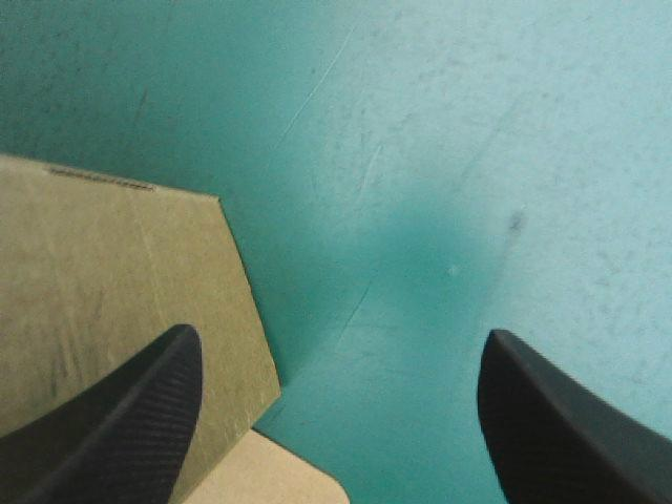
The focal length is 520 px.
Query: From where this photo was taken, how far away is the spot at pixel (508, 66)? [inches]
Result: That's 9in.
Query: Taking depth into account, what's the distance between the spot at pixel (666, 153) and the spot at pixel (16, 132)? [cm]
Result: The distance is about 31cm.
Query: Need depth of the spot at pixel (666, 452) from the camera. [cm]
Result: Around 7cm.
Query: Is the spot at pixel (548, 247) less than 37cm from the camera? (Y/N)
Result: Y
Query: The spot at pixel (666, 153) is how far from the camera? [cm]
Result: It's roughly 23cm from the lens.
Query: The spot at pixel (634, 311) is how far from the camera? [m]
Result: About 0.23m from the camera.
